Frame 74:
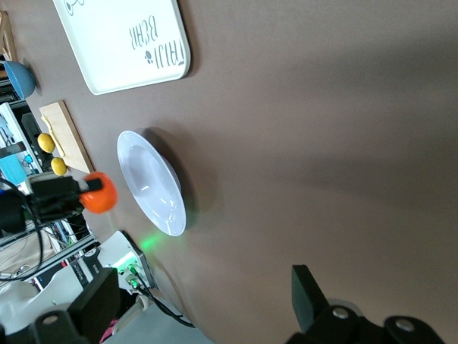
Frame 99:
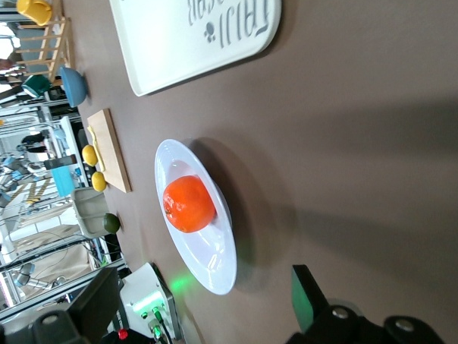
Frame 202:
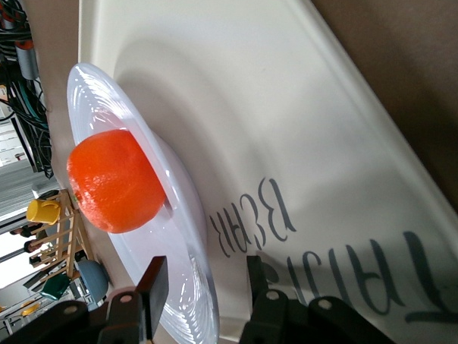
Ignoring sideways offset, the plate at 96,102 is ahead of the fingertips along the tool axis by 0.058 metres.
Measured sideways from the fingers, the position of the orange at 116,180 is 0.061 metres to the left.
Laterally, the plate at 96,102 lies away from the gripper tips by 0.082 metres to the left.
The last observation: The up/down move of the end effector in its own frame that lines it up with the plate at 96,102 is 0.097 metres up.
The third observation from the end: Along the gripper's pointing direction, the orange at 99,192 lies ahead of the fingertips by 0.360 metres.
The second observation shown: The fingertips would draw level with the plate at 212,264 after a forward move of 0.233 metres.
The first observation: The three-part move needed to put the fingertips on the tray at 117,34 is 0.159 metres to the left, 0.230 metres up and 0.335 metres forward.
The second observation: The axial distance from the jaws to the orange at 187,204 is 0.196 metres.
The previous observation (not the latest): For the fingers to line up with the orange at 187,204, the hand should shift 0.034 metres to the left.
